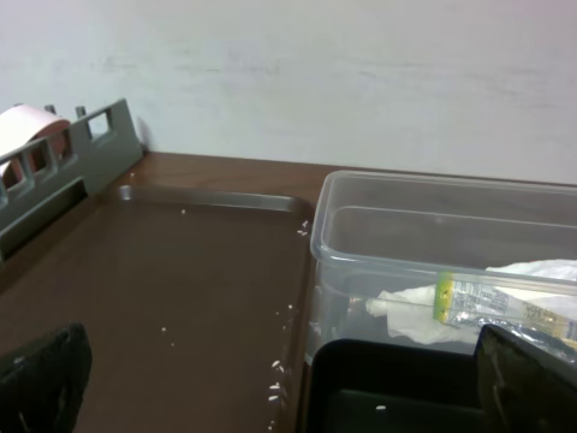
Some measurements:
Is the point at [473, 277] nearer to the point the photo was taken from than the point at [445, 55]? (Y/N) Y
what depth is the point at [376, 196] at
(Unit: cm) 34.4 centimeters
How much extra distance from the camera does the point at [378, 304] have compared with the point at [124, 408]? (Unit: cm) 6.4 centimeters
What's nearer the camera in this picture, the point at [37, 154] or the point at [79, 318]? the point at [79, 318]
Estimate, in the real 3D scene, the distance from the point at [378, 304] to the point at [79, 318]. (Unit: cm) 25.0 centimeters
